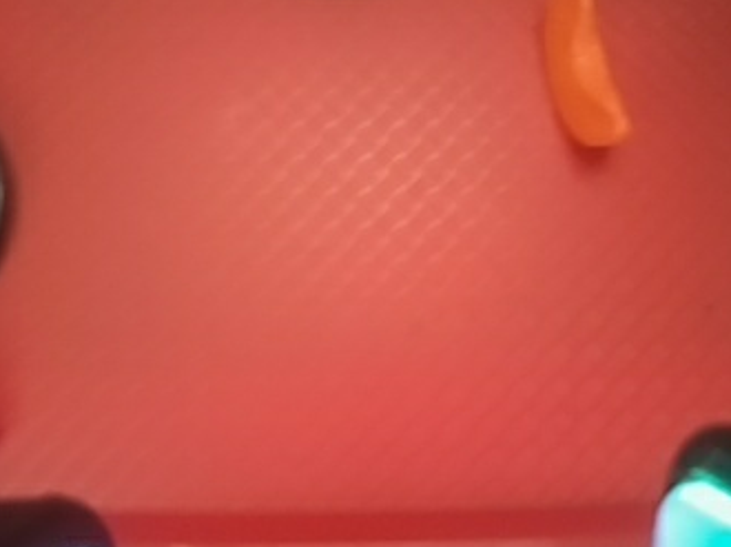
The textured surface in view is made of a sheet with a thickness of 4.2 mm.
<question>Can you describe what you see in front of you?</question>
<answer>I see a red surface with a fine woven-looking texture and a soft shine in the middle. A curved orange piece lies near the top right, and part of something dark and rounded shows at the left edge. My dark gripper tips are in the bottom corners, the right one catching a bright teal glow.</answer>
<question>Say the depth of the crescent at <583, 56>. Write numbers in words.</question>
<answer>Twenty-seven centimetres.</answer>
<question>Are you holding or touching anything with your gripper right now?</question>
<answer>No, my gripper doesn't appear to be holding anything.</answer>
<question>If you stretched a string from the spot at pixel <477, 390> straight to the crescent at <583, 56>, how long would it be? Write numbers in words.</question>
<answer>Thirteen centimetres.</answer>
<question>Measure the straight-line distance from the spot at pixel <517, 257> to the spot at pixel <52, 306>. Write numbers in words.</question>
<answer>Eighteen centimetres.</answer>
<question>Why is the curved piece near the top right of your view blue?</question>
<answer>It isn't blue; the curved piece is orange.</answer>
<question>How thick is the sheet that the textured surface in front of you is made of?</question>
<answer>4.2 mm</answer>
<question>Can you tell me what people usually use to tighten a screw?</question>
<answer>A screwdriver</answer>
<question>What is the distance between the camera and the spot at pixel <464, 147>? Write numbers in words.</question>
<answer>Twenty-eight centimetres.</answer>
